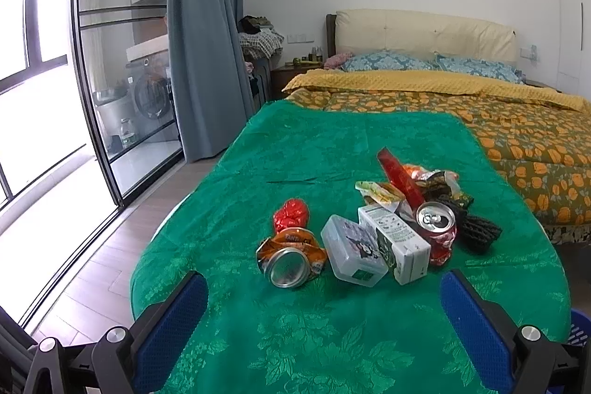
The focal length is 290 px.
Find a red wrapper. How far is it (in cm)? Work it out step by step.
Pixel: (295, 213)
Edges: (272, 218), (309, 211)
Apparent span = √((309 − 272)² + (218 − 211)²) = 38 px
Real span ≈ 5.6 cm
Depth = focal length × real span ÷ apparent span = 290 × 5.6 ÷ 38 = 42.7 cm
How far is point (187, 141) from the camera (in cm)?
178.5
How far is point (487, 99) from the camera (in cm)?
116.3
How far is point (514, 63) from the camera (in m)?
1.972
